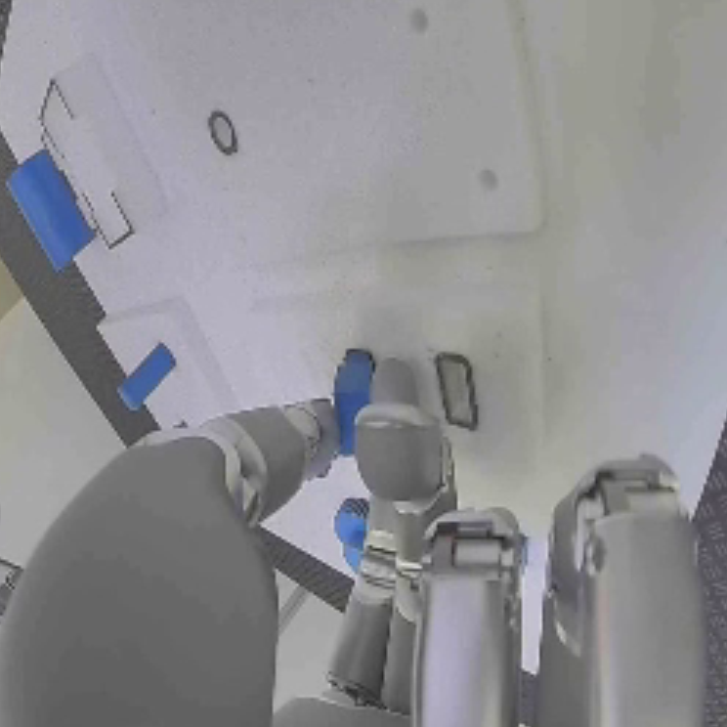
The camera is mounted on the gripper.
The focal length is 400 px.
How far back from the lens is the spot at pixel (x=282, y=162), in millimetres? 112
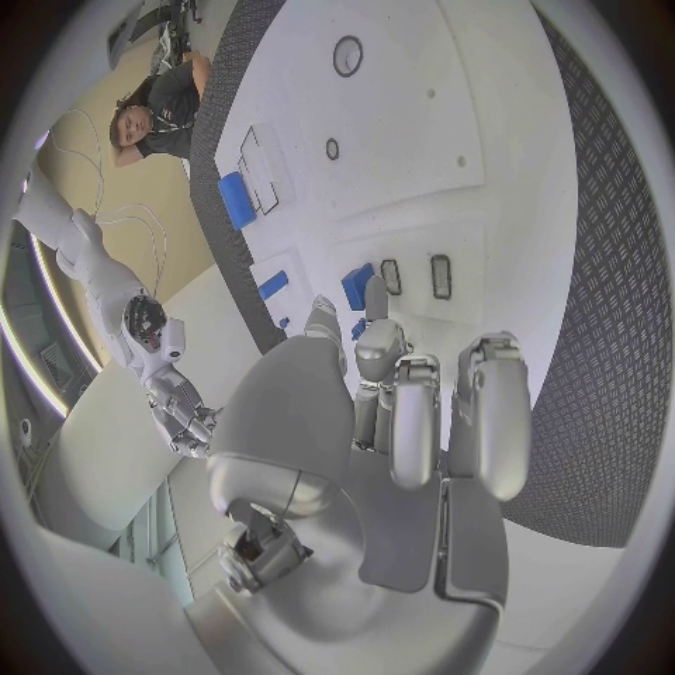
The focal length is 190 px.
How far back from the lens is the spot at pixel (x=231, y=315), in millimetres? 1332
